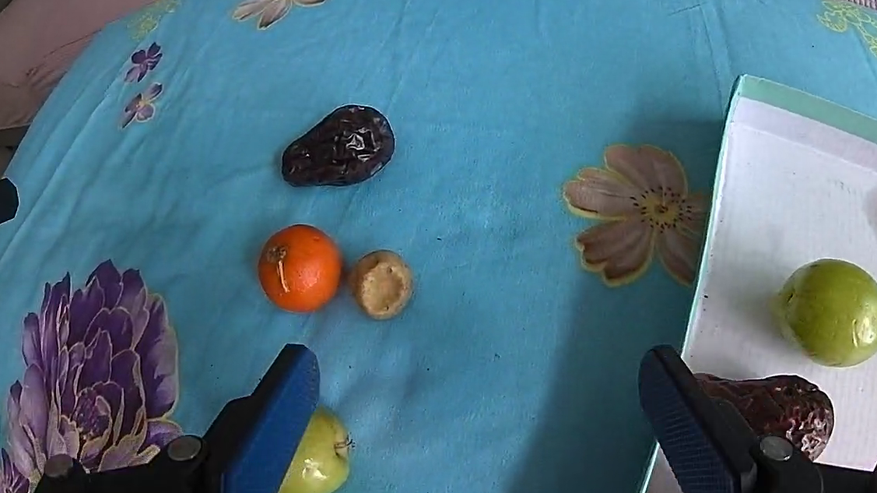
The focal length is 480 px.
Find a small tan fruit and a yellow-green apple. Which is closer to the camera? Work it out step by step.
Small tan fruit: at (383, 283), depth ≈ 17.8 cm
Yellow-green apple: at (317, 460), depth ≈ 13.7 cm
Comparison: 13.7 < 17.8
Answer: yellow-green apple
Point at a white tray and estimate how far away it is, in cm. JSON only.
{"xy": [782, 164], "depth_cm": 19.5}
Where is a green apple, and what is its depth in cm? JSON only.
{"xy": [834, 312], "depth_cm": 12.6}
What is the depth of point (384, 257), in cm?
18.0
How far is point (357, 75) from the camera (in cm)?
26.4
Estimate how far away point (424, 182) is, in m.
0.220
